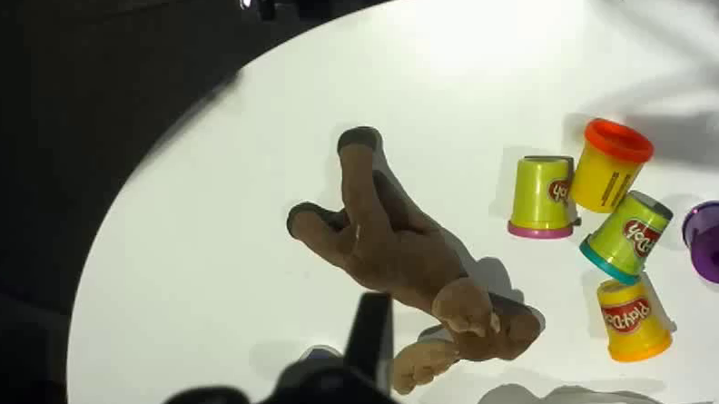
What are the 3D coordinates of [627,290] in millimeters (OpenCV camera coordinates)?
(204, 67, 485)

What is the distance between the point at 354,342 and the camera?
13.1cm

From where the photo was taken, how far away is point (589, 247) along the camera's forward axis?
1.592 feet

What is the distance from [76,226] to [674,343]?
139.4cm

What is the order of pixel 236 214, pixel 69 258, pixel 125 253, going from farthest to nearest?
1. pixel 69 258
2. pixel 125 253
3. pixel 236 214

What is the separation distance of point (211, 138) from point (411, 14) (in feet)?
0.684

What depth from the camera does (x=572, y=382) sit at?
0.562 meters

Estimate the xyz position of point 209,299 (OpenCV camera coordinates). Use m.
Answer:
(-0.141, 0.093, 0.657)

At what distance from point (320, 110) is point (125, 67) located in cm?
91.1

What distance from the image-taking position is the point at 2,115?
1.558 meters

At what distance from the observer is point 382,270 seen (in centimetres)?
48.7

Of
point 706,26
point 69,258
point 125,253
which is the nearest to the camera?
point 706,26

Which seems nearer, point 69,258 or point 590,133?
point 590,133

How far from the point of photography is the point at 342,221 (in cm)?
57.0

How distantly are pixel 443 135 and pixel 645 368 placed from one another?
26.2cm

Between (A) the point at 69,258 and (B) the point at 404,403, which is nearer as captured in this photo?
(B) the point at 404,403

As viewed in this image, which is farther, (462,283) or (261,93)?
(261,93)

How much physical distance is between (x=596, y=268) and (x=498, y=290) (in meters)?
0.085

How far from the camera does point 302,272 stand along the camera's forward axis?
614mm

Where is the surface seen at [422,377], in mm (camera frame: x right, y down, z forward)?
(50, 139, 523)

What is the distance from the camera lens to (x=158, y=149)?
0.622 metres

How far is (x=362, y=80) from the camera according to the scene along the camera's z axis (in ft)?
1.771

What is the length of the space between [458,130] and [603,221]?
13.6 centimetres
